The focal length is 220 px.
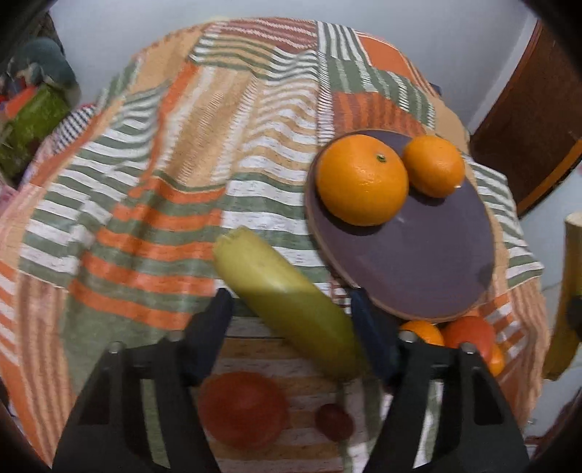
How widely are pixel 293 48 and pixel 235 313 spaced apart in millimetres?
404

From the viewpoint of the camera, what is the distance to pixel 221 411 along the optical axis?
0.07 meters

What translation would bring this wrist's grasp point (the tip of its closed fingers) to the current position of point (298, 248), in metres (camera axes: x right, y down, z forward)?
(0.004, -0.025, 0.023)

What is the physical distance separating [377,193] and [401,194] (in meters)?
0.02

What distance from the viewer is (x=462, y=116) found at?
132.3 centimetres

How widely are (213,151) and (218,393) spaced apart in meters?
0.19

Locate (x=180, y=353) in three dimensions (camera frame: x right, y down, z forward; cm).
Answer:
(-4.0, 4.2, 6.4)

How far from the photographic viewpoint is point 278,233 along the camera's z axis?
0.15m

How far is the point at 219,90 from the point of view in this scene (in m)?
0.21

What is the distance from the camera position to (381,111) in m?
0.25

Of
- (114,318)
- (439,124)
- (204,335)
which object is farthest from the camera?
(439,124)

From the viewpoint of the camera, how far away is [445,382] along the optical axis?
5.5 centimetres

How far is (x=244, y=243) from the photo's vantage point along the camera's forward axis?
0.12 metres

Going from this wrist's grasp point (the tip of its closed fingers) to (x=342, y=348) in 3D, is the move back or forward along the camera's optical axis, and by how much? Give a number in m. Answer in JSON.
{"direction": "back", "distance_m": 0.030}

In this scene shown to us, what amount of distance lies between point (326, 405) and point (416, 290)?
0.10 meters

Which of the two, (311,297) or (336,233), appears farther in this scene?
(336,233)

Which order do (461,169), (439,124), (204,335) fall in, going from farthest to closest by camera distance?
(439,124) → (461,169) → (204,335)

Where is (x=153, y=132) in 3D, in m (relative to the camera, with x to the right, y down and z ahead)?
(-0.149, -0.110, 0.189)

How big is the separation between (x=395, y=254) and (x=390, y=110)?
8.70 inches

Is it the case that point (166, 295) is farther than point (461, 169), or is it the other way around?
point (461, 169)

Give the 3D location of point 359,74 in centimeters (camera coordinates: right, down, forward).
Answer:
(10.7, -25.6, 27.7)

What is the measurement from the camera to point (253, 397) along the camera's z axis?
0.08 meters

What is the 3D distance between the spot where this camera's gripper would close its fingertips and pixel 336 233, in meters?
0.05

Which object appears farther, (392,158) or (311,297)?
(392,158)

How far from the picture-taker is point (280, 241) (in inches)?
6.02

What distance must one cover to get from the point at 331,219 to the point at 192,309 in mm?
113

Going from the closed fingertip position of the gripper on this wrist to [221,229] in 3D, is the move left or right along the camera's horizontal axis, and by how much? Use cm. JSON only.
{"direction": "left", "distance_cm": 4.8}
